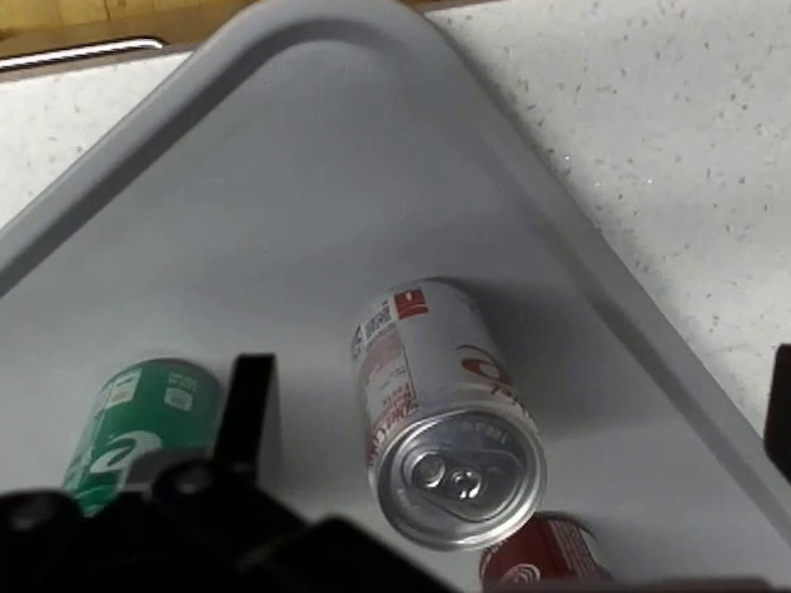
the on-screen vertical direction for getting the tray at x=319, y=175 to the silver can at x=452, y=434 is down
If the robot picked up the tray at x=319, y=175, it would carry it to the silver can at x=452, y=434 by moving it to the right in the frame.
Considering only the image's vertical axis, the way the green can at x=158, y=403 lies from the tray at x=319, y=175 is down.
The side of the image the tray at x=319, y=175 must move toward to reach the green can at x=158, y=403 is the left.
